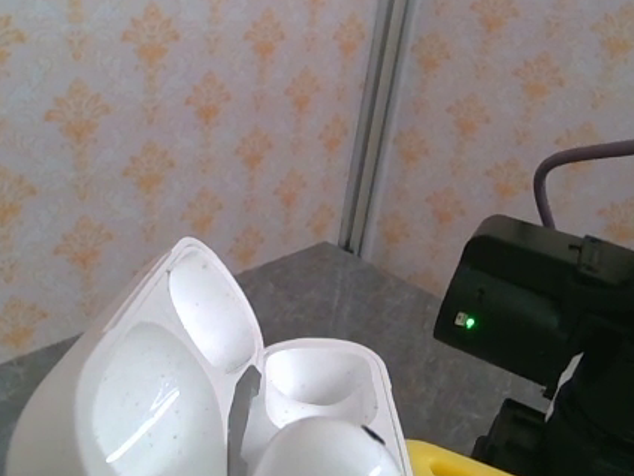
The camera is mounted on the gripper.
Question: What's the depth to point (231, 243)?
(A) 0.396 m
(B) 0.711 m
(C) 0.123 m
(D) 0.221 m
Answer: (B) 0.711 m

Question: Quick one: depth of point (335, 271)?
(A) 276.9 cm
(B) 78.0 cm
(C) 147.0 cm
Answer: (B) 78.0 cm

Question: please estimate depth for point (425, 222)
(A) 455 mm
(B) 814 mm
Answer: (B) 814 mm

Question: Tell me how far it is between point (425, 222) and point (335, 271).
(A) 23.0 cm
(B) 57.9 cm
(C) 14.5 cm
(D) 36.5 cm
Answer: (C) 14.5 cm

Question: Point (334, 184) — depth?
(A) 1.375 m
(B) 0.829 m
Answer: (B) 0.829 m

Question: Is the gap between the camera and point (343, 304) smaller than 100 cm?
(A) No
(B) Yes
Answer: (B) Yes

